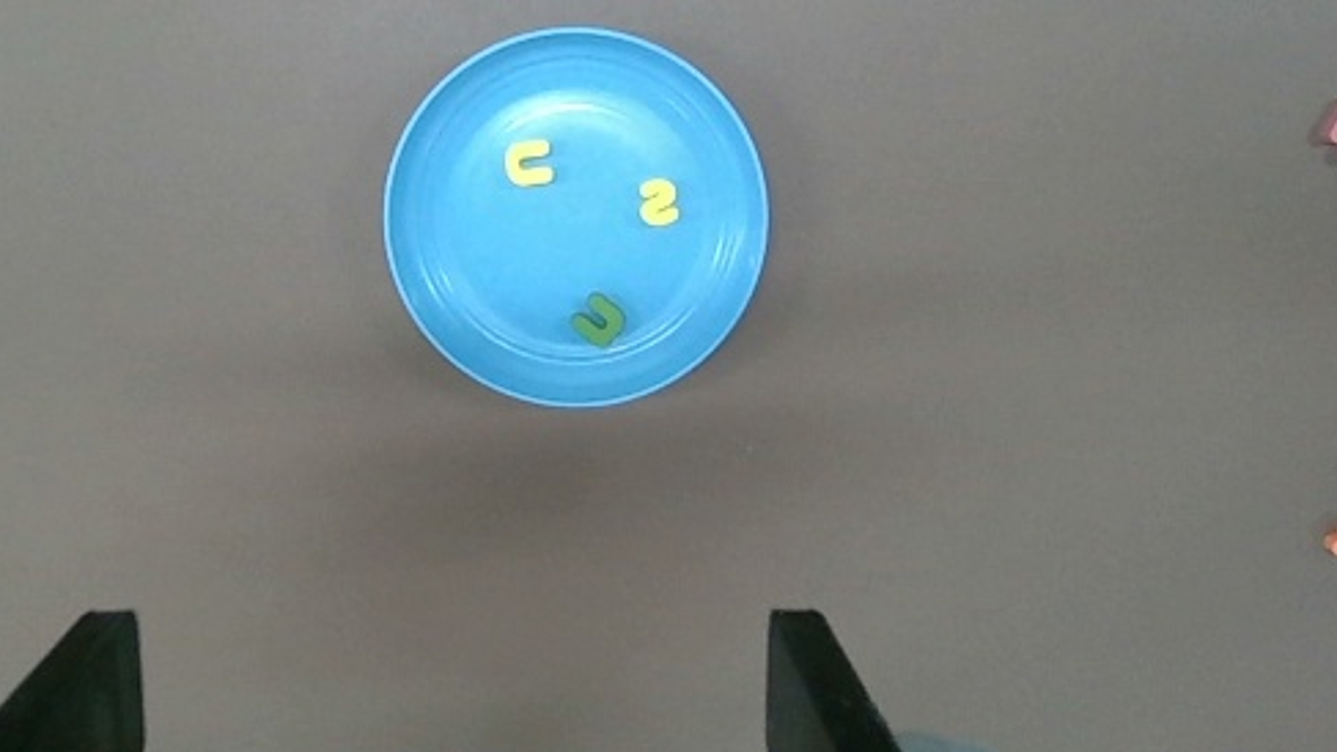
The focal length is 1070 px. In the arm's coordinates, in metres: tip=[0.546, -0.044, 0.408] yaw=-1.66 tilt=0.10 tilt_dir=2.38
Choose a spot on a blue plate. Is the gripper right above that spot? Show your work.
Blue plate: at (575, 212)
Where the gripper would land: (553, 221)
Gap right in the picture ≈ 0.012 m
Gap up in the picture ≈ 0.005 m
Picture right, in the arm's axes = (cos(yaw), sin(yaw)) = (cos(-1.66), sin(-1.66)) = (-0.089, -0.996)
Picture up, in the arm's axes = (-sin(yaw), cos(yaw)) = (0.996, -0.089)
Move = gap right × picture right + gap up × picture up = 0.012 × (-0.089, -0.996) + 0.005 × (0.996, -0.089) = (0.004, -0.012) m
Goal = tip + move = (0.546, -0.044) + (0.004, -0.012) = (0.550, -0.056) m
Distance to move = √(0.004² + (-0.012)²) = 0.013 m
Lined up (within 0.02 m)? 0.013 < 0.02, so yes
